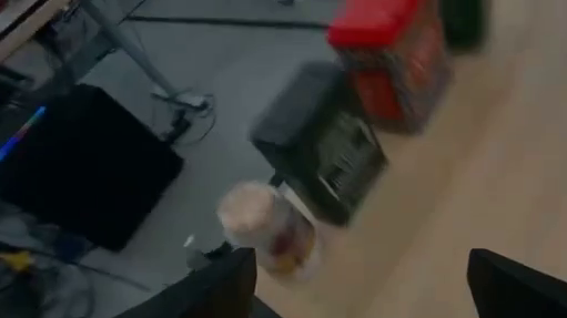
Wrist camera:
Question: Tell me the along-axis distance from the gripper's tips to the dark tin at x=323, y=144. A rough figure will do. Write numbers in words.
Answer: Ninety millimetres.

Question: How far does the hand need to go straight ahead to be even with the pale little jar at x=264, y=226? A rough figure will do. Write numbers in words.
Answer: Seventy-two millimetres.

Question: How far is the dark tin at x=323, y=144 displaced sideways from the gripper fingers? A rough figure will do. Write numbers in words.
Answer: Fourteen millimetres to the left.

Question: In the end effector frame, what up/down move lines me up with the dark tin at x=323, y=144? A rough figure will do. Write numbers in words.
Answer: Twenty millimetres up.

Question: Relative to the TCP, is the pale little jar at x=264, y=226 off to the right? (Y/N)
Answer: N.

